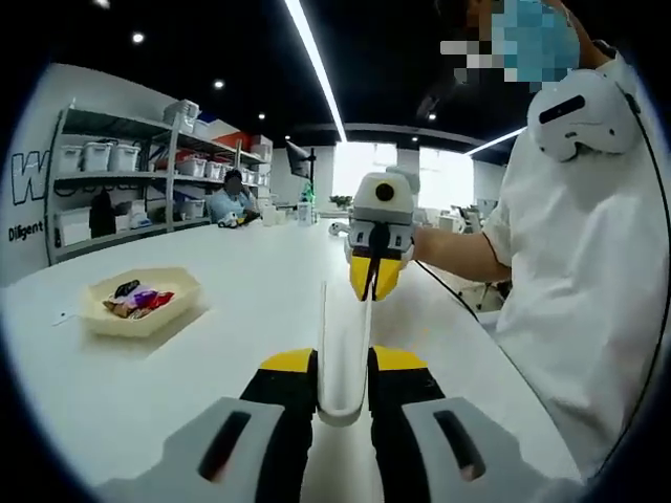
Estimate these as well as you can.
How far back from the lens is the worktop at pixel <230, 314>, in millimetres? Estimated at 251 millimetres.
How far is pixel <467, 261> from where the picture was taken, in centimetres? 34.7 centimetres.
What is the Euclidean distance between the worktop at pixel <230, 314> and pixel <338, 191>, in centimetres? Around 552.8 centimetres, point to point.
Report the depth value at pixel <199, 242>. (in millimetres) About 712 millimetres.
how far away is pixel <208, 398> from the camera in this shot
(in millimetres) The camera is 118 millimetres from pixel <208, 398>.
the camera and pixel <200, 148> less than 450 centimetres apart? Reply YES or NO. YES.
